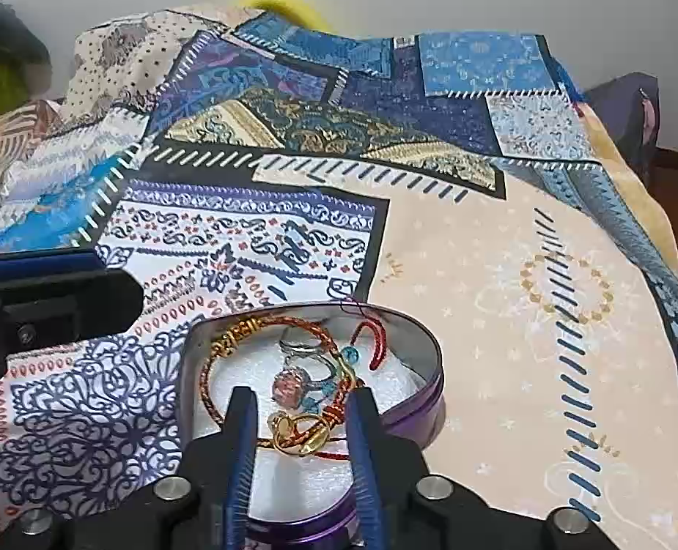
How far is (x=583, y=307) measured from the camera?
0.21m

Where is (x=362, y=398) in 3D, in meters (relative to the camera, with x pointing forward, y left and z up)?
(0.117, -0.006, -0.032)

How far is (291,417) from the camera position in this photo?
0.16m

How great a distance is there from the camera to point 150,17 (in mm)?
558

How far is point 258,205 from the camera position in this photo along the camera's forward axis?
0.873 feet

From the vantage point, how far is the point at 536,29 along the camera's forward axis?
115.8 centimetres

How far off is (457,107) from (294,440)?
52.3 centimetres

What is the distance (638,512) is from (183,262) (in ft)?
0.81

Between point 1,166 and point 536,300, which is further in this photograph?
point 1,166

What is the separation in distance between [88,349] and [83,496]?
0.08 metres

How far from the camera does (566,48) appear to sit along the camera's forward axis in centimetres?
118.1

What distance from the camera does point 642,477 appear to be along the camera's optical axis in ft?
0.45

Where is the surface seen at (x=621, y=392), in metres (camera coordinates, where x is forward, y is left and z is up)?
(0.169, -0.127, -0.050)

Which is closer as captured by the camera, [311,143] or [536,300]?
[536,300]

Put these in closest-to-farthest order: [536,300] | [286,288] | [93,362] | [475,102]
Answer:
1. [93,362]
2. [536,300]
3. [286,288]
4. [475,102]

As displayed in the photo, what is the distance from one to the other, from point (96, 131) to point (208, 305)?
394 millimetres

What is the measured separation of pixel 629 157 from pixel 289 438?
1328 mm

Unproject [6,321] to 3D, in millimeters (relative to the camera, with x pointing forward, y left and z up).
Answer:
(81, 74, -10)

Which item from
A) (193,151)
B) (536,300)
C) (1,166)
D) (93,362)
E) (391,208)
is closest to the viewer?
(93,362)

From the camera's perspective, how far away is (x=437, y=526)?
71mm

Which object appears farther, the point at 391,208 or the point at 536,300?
the point at 391,208

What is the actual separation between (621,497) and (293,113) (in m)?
0.31

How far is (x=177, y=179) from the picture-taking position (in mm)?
282
